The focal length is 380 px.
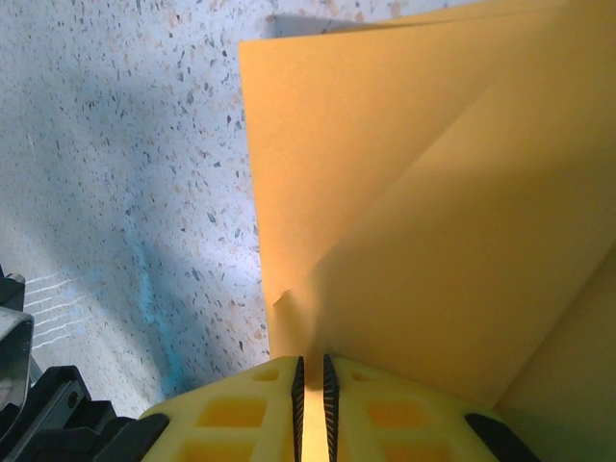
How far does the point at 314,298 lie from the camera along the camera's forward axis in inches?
3.43

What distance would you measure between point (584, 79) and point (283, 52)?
0.05 m

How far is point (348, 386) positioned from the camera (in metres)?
0.07

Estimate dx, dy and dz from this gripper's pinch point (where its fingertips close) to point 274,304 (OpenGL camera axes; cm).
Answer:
(-1.1, 1.6, -0.7)

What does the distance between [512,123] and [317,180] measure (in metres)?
0.04

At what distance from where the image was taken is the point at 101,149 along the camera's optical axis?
0.533ft

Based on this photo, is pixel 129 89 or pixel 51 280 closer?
pixel 129 89

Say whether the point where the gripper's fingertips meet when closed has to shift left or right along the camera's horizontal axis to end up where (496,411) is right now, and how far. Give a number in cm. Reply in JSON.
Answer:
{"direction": "right", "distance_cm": 3.0}

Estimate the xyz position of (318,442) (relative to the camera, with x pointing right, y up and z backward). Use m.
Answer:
(0.002, -0.055, -0.099)

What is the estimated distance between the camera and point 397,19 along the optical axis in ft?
0.20

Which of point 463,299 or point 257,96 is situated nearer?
point 463,299

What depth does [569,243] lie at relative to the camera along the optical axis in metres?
0.05

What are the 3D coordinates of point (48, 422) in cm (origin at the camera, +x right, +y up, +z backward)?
(-9.6, -6.9, -13.7)

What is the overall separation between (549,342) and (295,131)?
5.8 cm

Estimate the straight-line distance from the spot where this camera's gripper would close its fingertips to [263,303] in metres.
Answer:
0.03

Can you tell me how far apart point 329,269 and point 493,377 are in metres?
0.04

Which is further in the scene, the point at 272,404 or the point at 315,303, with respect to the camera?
the point at 315,303

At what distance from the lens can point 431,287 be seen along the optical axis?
0.07m

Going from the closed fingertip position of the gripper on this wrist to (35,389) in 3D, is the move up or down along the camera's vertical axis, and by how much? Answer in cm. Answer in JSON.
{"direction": "down", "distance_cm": 2.4}

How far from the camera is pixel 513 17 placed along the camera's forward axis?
0.161 feet

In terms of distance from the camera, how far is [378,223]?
0.228ft

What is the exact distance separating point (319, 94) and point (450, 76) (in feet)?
0.08

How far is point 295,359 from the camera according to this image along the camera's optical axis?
0.280 feet

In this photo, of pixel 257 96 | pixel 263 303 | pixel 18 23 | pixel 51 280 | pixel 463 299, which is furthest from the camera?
pixel 51 280

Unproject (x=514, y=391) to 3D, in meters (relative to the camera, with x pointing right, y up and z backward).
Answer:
(0.033, -0.025, -0.060)

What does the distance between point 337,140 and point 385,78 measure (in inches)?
0.56

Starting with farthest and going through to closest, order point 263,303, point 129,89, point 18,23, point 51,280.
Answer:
point 51,280
point 18,23
point 129,89
point 263,303
